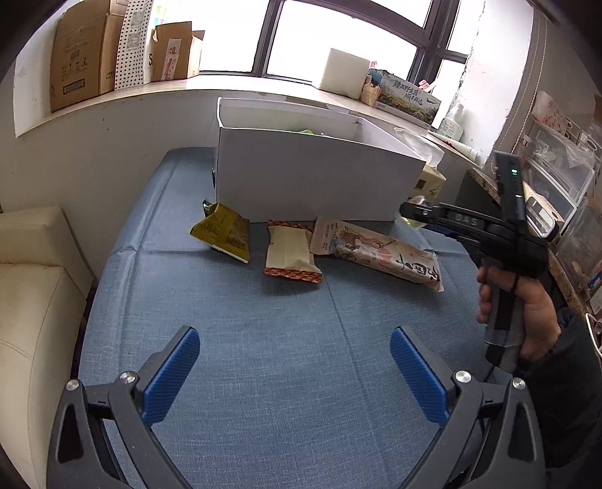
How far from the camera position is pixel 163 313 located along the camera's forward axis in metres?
0.177

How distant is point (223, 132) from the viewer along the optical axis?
0.609ft

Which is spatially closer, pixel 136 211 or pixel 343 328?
pixel 343 328

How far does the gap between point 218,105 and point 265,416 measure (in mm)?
351

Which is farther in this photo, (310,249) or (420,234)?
(420,234)

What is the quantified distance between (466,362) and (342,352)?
6.68 inches

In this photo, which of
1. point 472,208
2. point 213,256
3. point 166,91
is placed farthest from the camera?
point 472,208

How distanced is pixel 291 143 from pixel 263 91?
0.270 metres

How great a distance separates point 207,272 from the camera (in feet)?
0.718

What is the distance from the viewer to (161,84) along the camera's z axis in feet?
1.294

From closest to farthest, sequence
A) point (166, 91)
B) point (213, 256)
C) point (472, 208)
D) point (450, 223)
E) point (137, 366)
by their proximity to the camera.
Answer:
point (137, 366), point (450, 223), point (213, 256), point (166, 91), point (472, 208)

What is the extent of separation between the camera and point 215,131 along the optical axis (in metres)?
0.398

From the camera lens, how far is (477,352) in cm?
21.7

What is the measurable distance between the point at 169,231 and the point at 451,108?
1051mm

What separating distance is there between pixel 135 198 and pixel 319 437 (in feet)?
1.952

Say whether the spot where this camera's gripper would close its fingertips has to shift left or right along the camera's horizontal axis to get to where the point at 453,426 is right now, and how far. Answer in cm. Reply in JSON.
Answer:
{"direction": "right", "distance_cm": 4.6}

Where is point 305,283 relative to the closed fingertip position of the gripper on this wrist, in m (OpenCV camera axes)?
(0.009, -0.012, 0.106)

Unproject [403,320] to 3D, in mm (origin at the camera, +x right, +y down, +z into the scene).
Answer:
(118, 66, 231)

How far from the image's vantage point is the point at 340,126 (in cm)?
40.6

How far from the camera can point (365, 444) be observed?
5.40 inches

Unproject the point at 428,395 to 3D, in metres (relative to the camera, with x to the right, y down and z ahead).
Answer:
(0.050, 0.052, 0.067)

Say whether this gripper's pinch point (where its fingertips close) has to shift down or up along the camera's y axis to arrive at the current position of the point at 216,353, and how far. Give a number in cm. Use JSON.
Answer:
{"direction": "down", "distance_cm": 4.0}

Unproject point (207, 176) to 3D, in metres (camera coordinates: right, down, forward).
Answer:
(-0.146, -0.136, 0.338)

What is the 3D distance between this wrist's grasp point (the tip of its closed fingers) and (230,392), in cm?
8.4

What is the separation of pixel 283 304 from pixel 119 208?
1.770ft

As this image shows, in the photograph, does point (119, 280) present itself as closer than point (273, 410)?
No

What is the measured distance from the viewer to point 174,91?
30.9 centimetres
